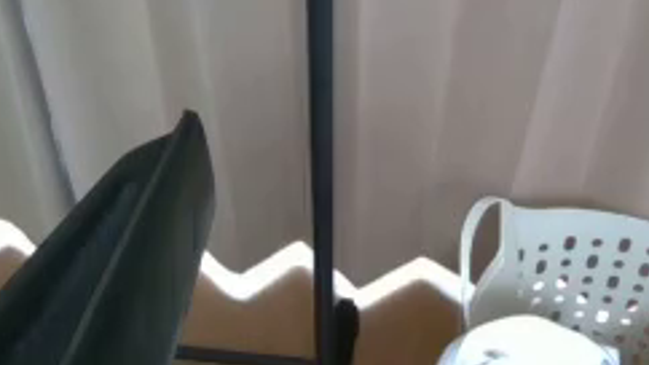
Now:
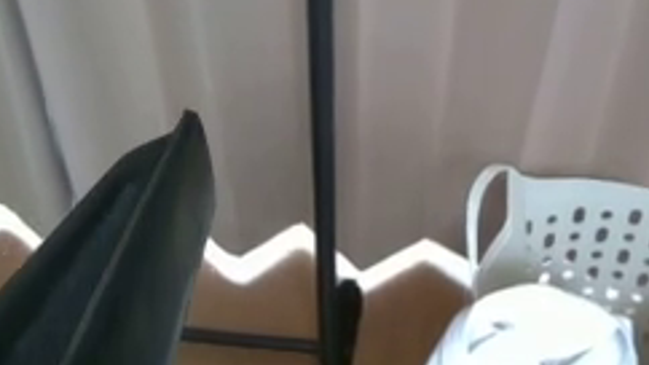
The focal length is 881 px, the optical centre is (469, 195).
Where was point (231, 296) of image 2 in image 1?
[230, 313]
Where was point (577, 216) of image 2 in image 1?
[568, 244]
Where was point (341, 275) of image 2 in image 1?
[339, 293]
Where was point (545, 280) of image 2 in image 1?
[537, 305]
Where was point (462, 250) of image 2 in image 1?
[456, 272]
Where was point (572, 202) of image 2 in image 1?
[563, 231]
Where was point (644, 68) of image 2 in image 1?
[635, 100]
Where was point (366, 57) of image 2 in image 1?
[364, 88]
